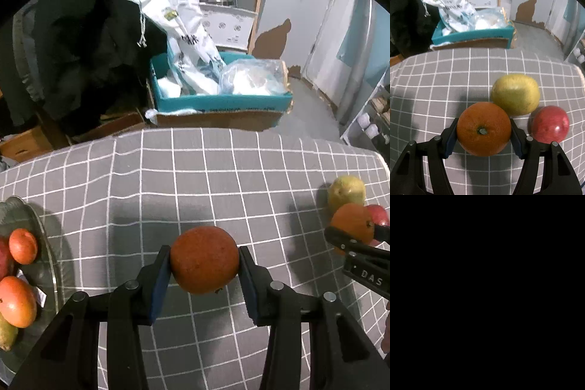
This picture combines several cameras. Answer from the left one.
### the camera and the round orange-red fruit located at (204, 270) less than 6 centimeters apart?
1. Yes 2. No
2

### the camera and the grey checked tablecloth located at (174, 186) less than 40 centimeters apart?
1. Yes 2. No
1

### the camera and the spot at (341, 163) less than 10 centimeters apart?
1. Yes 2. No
2

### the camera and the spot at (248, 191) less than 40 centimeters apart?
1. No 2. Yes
2

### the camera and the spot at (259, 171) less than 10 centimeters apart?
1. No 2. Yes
1

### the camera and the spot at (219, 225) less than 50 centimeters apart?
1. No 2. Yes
2

